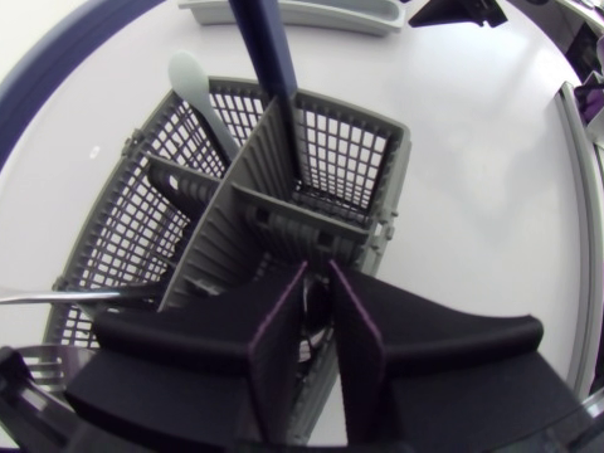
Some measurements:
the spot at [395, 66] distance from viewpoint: 11.9in
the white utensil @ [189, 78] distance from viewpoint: 6.0in
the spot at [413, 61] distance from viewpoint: 12.0in
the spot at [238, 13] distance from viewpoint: 3.7in
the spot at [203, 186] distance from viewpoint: 6.1in
